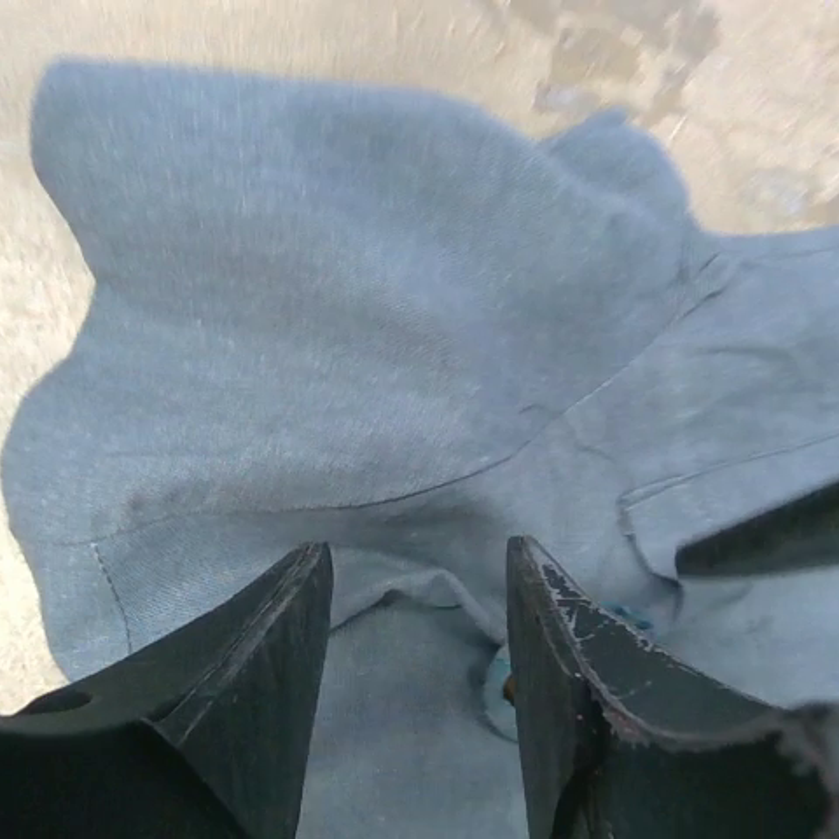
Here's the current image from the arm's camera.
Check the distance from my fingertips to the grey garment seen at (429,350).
4.5cm
